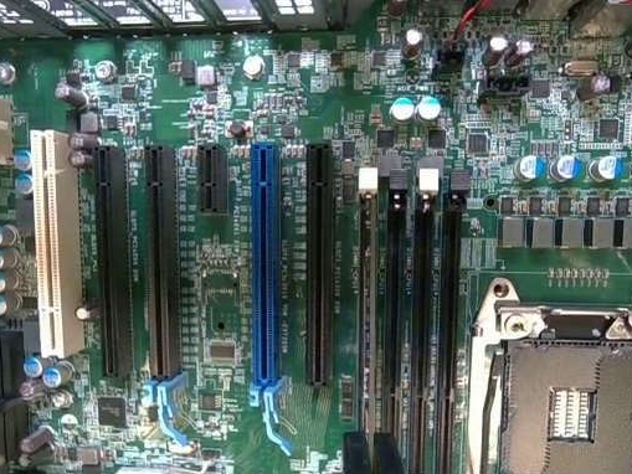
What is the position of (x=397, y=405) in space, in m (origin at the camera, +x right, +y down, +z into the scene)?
(0.032, 0.065, 0.185)

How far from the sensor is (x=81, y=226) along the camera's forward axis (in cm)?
19.8

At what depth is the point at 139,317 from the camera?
0.649 ft

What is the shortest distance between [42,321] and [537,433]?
7.64 inches

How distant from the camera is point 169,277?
19.1 centimetres

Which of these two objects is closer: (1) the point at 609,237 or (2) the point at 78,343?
(1) the point at 609,237

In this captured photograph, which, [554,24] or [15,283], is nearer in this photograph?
[554,24]

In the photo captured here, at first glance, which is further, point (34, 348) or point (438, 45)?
point (34, 348)

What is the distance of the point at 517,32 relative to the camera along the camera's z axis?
177 millimetres

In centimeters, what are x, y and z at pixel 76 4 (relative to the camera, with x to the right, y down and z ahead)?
(-8.1, -7.8, 17.0)

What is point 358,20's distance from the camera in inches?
7.24

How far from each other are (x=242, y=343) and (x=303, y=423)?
0.04 m

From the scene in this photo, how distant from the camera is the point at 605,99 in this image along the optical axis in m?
0.17

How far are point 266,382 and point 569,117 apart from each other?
0.488ft

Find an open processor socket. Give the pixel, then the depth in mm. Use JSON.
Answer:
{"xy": [573, 402], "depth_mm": 179}

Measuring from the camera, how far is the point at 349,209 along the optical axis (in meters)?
0.19

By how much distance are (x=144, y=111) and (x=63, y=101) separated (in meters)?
0.03

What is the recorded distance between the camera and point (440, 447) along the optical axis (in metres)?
0.18
